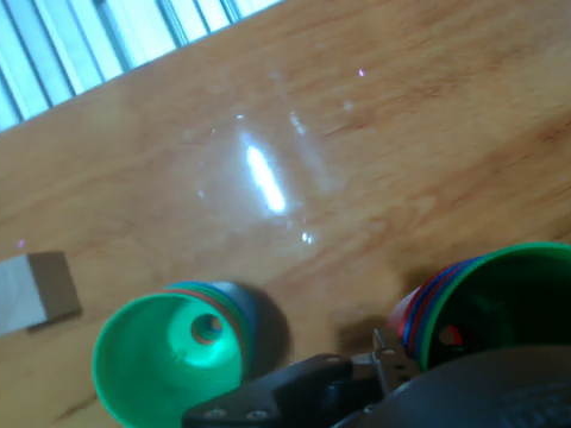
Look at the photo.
### How far is the spot at pixel (83, 144) to the spot at pixel (308, 36)?
A. 108 mm B. 61 mm C. 192 mm
C.

### How far back from the lens is the spot at pixel (170, 130)?
A. 421 mm B. 204 mm
A.

### Along the viewing direction, how far away is the spot at pixel (344, 98)?
A. 410 mm B. 791 mm
A.

### Camera-to-spot at pixel (126, 102) range?
A. 287 mm B. 423 mm C. 623 mm D. 195 mm
B.

### Depth to the spot at pixel (274, 99), please.
A. 414 mm B. 747 mm
A.

### How far away from the viewer does the spot at pixel (308, 36) sit?
A. 412 mm B. 188 mm C. 278 mm
A.

### How far off is the spot at pixel (71, 321) from whoever took this picture?
A. 428 mm B. 824 mm
A.

